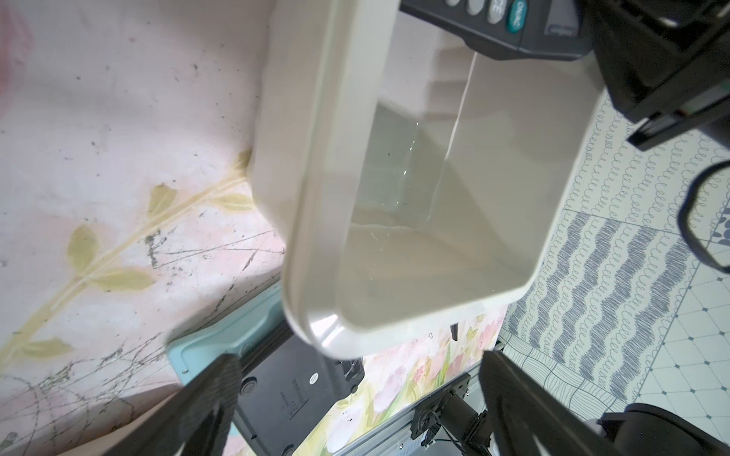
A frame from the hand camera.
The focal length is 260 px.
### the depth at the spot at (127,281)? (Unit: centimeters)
The spot at (127,281) sits about 16.4 centimeters away.

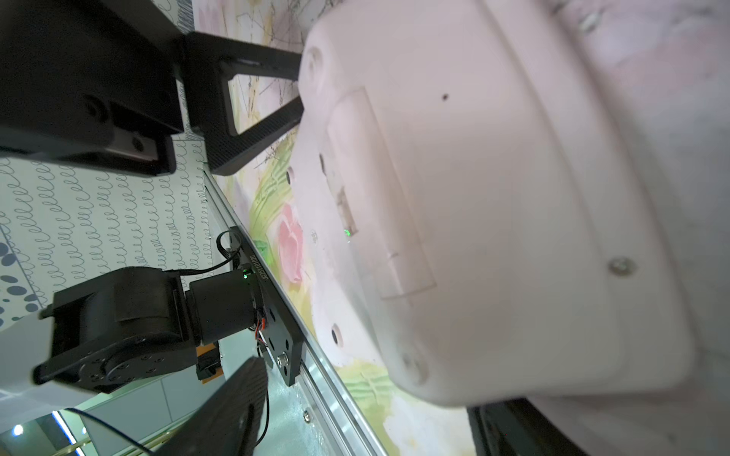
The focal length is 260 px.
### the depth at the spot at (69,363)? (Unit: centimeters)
The spot at (69,363) sits about 18.4 centimeters away.

